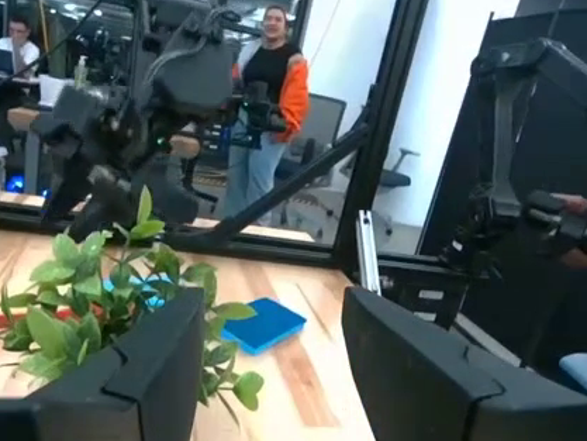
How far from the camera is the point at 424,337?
80 mm

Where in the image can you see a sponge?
(261, 324)

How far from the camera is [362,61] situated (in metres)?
3.65

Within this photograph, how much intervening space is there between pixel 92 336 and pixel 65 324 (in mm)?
14

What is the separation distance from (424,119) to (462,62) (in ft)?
1.56

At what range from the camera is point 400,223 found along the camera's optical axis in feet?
12.74

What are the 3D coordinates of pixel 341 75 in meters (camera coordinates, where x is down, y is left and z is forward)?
(-1.140, -0.362, 3.691)

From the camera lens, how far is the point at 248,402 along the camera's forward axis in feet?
0.89

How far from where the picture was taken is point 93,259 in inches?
9.60

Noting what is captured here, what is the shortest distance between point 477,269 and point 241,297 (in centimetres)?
45.0

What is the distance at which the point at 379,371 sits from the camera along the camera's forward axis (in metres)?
0.09

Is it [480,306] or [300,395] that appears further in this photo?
[480,306]

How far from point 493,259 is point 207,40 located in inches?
25.95

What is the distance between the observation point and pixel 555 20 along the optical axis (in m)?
2.47

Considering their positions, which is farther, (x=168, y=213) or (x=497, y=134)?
(x=497, y=134)

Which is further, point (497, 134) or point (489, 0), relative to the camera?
point (489, 0)

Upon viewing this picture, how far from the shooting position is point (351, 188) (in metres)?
0.73

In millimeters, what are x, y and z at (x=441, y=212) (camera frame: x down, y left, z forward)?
(-49, -886, 2911)
